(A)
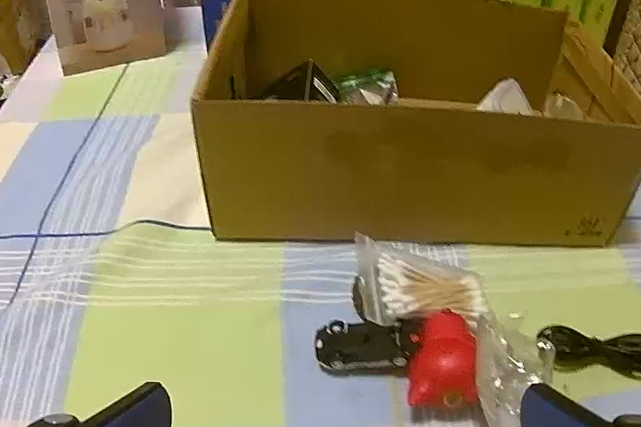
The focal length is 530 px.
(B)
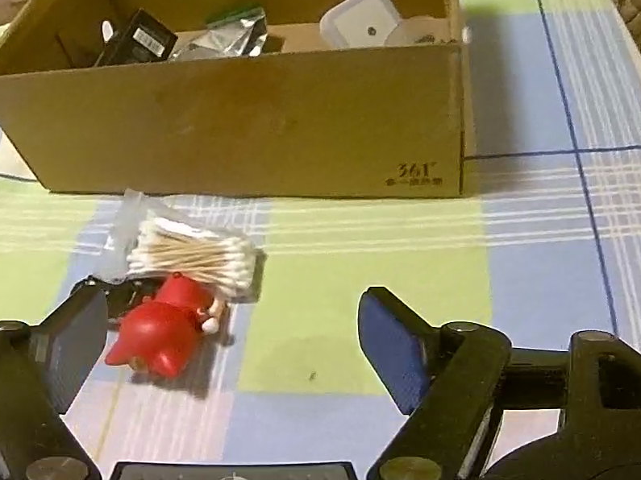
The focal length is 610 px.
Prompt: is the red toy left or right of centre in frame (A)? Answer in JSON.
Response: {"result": "right"}

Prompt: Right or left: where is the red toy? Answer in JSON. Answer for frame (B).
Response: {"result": "left"}

